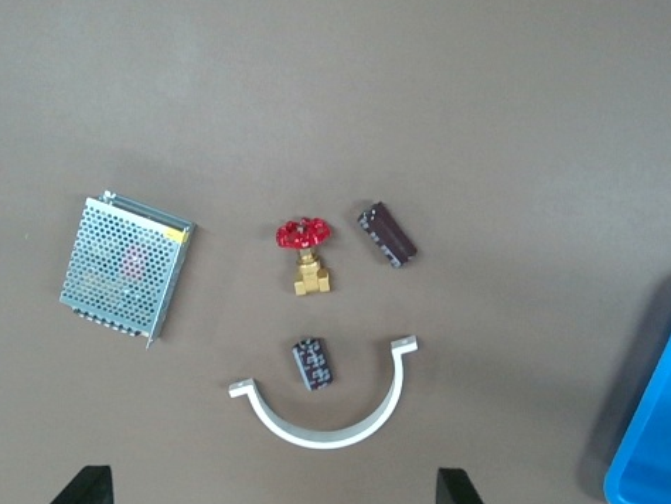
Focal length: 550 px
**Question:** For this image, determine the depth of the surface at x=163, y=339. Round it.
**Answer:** 57 cm.

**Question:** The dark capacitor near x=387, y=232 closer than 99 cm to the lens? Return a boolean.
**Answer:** True

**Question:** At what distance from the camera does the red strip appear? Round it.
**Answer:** The camera can't see the red strip from here.

